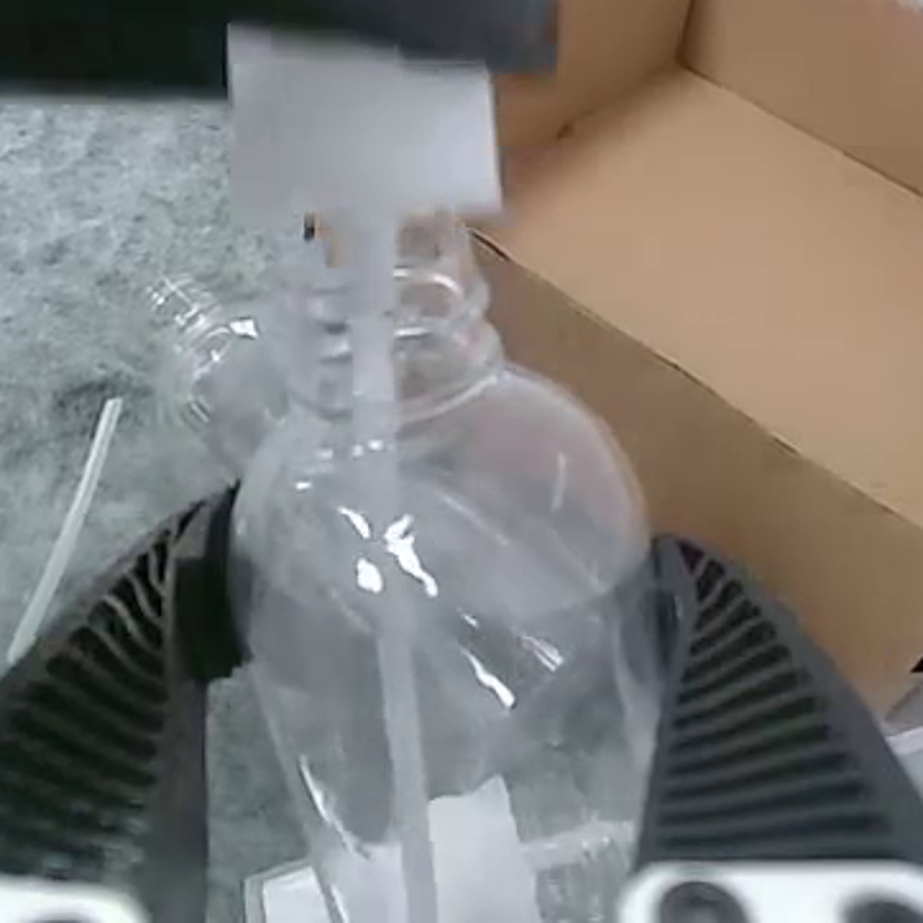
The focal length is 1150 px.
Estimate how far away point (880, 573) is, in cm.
22.4
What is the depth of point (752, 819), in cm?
8.7
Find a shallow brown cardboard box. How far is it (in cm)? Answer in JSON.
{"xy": [857, 264], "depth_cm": 35.7}
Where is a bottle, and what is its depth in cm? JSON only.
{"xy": [504, 558], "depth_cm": 11.7}
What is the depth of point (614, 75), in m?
0.393
